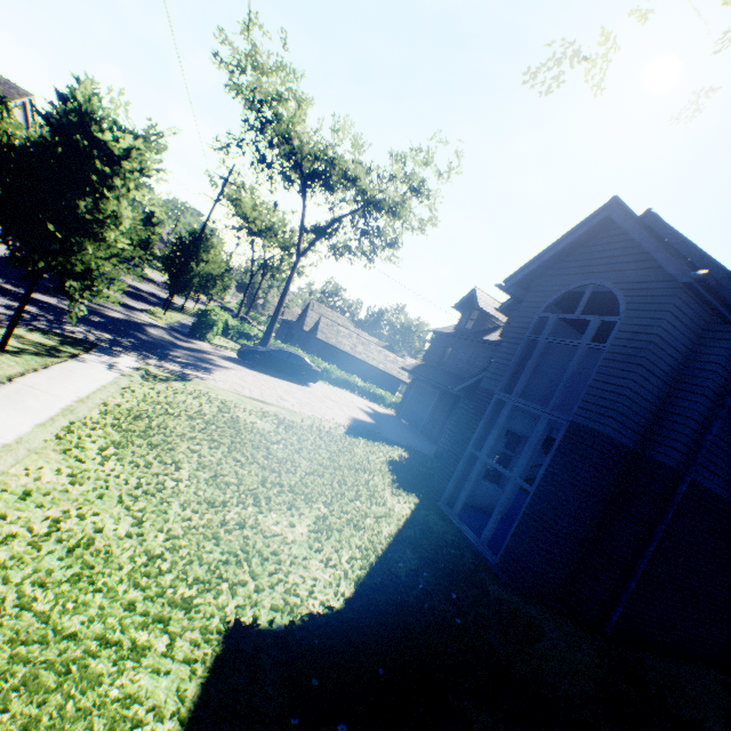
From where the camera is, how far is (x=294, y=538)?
650cm

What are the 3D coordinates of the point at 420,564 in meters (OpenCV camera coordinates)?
(1.08, 3.90, 7.15)

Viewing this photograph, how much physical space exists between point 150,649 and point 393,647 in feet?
9.48

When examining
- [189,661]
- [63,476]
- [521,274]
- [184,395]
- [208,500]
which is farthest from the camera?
[184,395]

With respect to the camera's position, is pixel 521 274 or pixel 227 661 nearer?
pixel 227 661

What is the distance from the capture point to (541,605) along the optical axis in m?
7.09

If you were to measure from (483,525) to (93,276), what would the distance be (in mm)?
12304

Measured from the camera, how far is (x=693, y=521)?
7625 millimetres

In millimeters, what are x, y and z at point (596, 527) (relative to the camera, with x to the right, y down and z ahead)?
(4771, 3334, 7539)

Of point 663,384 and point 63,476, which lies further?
point 663,384

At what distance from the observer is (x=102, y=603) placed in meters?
3.92

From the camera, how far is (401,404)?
90.2 ft

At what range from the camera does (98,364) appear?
10469 mm

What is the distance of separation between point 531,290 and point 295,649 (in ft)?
33.7

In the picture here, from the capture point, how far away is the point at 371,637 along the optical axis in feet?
15.6

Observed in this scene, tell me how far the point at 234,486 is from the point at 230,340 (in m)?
24.5

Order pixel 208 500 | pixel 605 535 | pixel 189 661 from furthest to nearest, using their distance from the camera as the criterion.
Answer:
pixel 605 535, pixel 208 500, pixel 189 661

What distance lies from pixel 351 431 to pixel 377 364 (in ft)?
80.3

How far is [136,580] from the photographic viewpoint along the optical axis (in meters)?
4.41

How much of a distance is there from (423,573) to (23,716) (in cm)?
563

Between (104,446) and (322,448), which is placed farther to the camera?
(322,448)

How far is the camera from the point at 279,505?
293 inches

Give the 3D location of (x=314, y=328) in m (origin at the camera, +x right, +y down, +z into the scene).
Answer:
(-5.70, -4.16, 41.00)
